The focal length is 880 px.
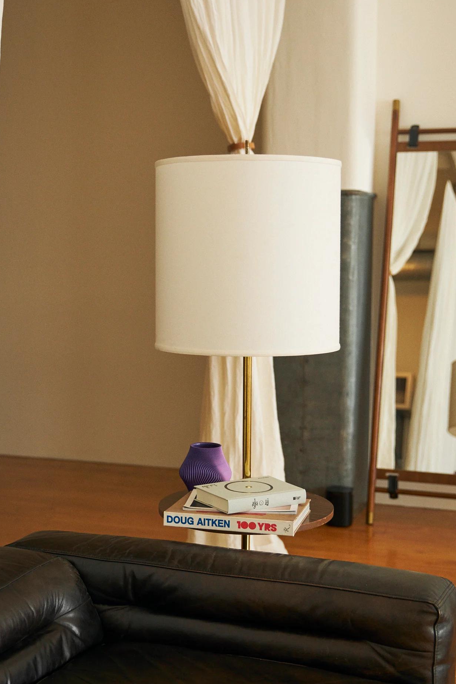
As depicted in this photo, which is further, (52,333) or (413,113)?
(52,333)

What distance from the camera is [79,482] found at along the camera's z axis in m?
5.04

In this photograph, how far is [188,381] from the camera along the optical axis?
541cm

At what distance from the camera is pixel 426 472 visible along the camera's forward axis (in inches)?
172

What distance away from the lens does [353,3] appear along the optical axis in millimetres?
4259

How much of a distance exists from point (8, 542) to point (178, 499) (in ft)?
6.03

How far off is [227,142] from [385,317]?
1.42m

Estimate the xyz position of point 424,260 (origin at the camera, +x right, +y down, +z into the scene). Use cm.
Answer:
(97, -40, 440)

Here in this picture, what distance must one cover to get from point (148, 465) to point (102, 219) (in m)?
1.57

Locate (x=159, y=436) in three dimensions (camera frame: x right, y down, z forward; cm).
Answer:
(-43, 59, 550)

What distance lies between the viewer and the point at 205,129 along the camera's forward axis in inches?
210

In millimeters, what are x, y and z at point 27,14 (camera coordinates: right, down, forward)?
(-1285, -2099, 5649)

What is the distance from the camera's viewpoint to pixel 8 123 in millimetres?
5719

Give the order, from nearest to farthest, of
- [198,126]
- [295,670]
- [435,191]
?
[295,670]
[435,191]
[198,126]

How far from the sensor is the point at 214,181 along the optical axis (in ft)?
6.59

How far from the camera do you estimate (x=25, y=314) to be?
226 inches

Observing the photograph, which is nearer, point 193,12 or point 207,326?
point 207,326

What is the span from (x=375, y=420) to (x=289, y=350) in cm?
246

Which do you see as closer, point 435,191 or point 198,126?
point 435,191

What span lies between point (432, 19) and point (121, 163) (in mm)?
2049

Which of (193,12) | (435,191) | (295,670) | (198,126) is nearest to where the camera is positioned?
(295,670)

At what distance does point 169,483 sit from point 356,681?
11.0ft

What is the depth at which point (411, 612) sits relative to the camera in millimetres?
1767
